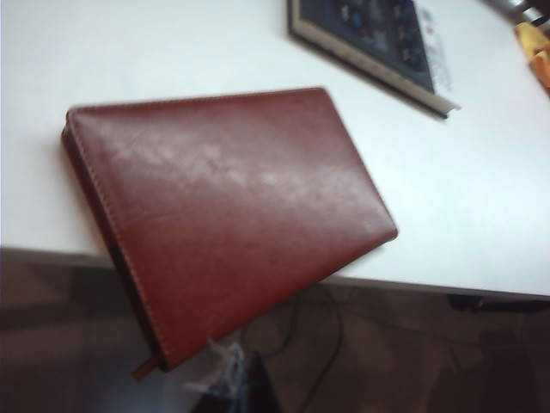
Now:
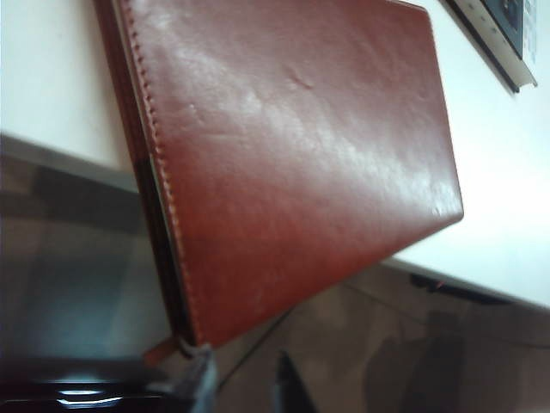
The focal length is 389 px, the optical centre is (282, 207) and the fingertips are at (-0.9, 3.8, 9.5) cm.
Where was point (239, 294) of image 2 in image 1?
[193, 320]
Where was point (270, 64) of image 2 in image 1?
[193, 161]
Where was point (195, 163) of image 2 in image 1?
[145, 239]
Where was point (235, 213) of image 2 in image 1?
[180, 266]
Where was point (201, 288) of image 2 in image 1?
[162, 320]
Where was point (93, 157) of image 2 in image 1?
[80, 250]
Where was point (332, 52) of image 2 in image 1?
[243, 140]
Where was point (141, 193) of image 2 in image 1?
[117, 267]
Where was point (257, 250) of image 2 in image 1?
[203, 288]
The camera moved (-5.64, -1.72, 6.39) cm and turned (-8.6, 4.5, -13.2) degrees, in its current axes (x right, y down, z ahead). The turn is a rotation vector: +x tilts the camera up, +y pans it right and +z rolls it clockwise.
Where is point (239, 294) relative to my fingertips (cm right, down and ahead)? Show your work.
Same point in image 1: (193, 320)
Lens distortion: small
Corrected for the turn = (193, 320) rotated by (8.6, -4.5, 13.2) degrees = (146, 235)
Disparity in x = 146 - 239 = -93 px
Pixels from centre = 146 - 282 = -136 px
Depth = (focal length * move right - pixels from centre * move ahead) / disparity = (389 * (-5.64) - (-136) * 6.39) / (-93) = (-2193.96 - (-869.04)) / (-93) = -1324.92 / (-93) = 14.2 cm
Right of the camera = (x - centre x) * depth / focal length = (239 - 282) * 14.2 / 389 = -1.6 cm
Down from the camera = (y - centre y) * depth / focal length = (294 - 207) * 14.2 / 389 = 3.2 cm
From the fingertips = (right, down, depth) - fingertips = (-1.6, 3.2, 14.2) - (-0.9, 3.8, 9.5) = (-0.7, -0.6, 4.7) cm
Between the fingers? no
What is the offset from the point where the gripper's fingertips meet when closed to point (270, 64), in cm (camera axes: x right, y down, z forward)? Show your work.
Same point in image 1: (193, 161)
Lens distortion: small
Corrected for the turn = (193, 161) rotated by (8.6, -4.5, 13.2) degrees = (177, 75)
Disparity in x = 177 - 270 = -93 px
Pixels from centre = 177 - 282 = -105 px
Depth = (focal length * move right - pixels from centre * move ahead) / disparity = (389 * (-5.64) - (-105) * 6.39) / (-93) = (-2193.96 - (-670.95)) / (-93) = -1523.01 / (-93) = 16.4 cm
Right of the camera = (x - centre x) * depth / focal length = (270 - 282) * 16.4 / 389 = -0.5 cm
Down from the camera = (y - centre y) * depth / focal length = (64 - 207) * 16.4 / 389 = -6.0 cm
From the fingertips = (right, down, depth) - fingertips = (-0.5, -6.0, 16.4) - (-0.9, 3.8, 9.5) = (0.4, -9.8, 6.9) cm
Between the fingers? no
